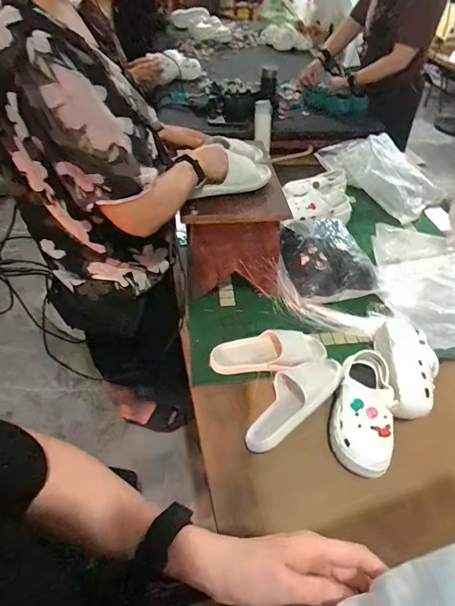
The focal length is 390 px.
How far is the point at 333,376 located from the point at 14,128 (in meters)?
0.68

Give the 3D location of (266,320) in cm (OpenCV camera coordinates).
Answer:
(9.9, 4.5, 96.2)

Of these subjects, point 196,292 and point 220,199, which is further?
point 196,292

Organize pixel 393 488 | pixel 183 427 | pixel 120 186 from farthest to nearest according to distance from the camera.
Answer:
pixel 183 427 > pixel 393 488 > pixel 120 186

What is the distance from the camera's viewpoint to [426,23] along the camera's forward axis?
1444 millimetres

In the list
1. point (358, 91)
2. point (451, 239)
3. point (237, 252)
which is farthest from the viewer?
point (358, 91)

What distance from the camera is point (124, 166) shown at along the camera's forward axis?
0.62m

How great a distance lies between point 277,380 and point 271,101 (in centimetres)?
110.2

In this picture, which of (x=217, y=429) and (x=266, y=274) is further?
(x=266, y=274)

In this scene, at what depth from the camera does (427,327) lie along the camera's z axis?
3.062 feet

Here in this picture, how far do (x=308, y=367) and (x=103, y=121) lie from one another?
0.58 m

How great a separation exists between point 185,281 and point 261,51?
1.93 metres

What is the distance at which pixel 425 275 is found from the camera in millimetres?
1075

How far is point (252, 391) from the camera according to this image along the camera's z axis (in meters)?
0.83

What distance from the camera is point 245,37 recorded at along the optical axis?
2.27 meters

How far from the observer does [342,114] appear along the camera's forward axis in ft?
5.39

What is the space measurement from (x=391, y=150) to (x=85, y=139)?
44.18 inches

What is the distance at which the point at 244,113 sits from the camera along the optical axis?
157.1cm

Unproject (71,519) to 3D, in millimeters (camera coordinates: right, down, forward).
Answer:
(-131, 184, 338)

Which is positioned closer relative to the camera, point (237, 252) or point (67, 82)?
point (67, 82)

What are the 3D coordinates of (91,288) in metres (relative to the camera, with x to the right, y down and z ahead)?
(-0.279, -0.029, 0.830)

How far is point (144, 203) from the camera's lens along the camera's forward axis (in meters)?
0.67

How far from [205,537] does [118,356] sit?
2.691 feet
